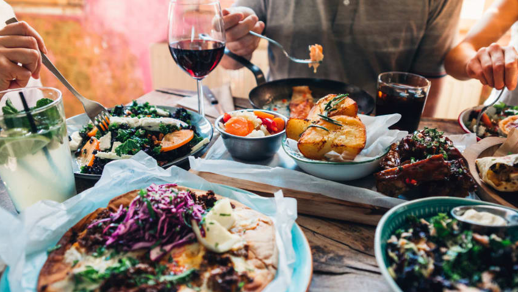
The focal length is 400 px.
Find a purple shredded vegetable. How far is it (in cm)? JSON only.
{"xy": [154, 220], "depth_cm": 41.5}
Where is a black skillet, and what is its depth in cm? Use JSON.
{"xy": [287, 84], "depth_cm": 81.8}
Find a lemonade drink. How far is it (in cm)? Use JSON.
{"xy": [30, 148], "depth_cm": 42.8}
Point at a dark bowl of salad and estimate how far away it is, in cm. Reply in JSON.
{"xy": [136, 137], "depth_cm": 58.0}
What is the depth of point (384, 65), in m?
0.96
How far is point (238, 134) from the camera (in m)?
0.57
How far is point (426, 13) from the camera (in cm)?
88.9
